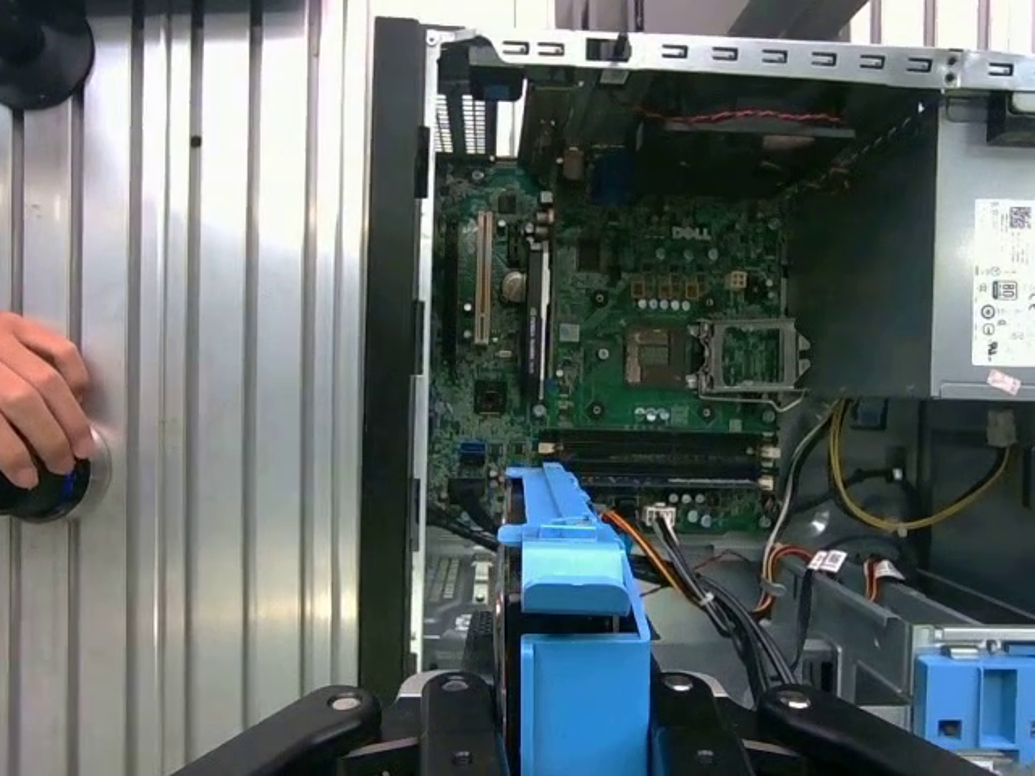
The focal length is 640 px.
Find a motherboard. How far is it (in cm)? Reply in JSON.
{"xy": [608, 338], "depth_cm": 43.1}
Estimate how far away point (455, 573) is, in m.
0.384
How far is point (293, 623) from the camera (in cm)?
44.3
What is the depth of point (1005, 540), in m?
0.357
